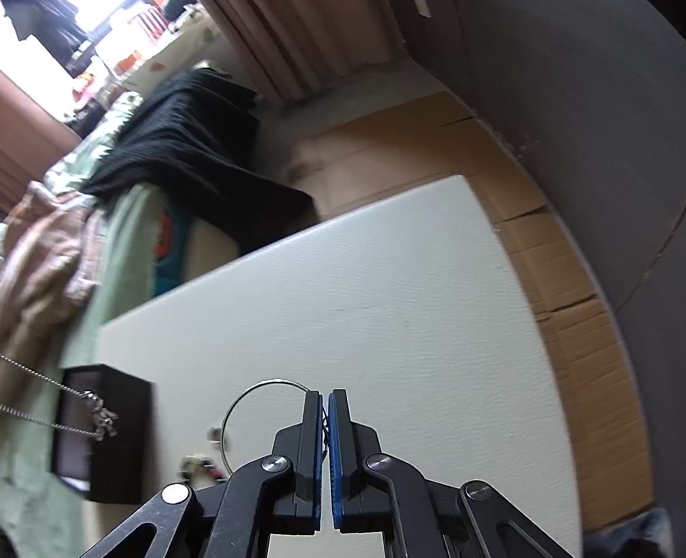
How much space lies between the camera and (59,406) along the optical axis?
202 mm

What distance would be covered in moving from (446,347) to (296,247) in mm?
136

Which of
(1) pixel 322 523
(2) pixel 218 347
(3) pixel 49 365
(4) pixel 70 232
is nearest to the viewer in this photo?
(1) pixel 322 523

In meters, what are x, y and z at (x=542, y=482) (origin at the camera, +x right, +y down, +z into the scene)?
(0.099, 0.092, 0.107)

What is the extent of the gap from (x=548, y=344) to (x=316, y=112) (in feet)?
4.036

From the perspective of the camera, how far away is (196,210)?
0.656m

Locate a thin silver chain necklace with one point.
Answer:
(100, 415)

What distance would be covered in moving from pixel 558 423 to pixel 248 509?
145 millimetres

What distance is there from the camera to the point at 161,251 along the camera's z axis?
1.740 feet

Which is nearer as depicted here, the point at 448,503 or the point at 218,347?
the point at 448,503

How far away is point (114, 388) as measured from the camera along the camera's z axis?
0.195 metres

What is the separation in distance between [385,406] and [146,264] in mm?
478

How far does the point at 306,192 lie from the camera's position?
89.6 cm

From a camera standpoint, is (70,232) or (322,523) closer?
(322,523)

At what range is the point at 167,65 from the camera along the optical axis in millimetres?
1093

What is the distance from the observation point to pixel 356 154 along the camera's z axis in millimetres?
996

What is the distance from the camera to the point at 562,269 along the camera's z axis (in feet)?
1.863

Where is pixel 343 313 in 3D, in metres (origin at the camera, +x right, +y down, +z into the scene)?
(0.000, 0.022, 0.200)
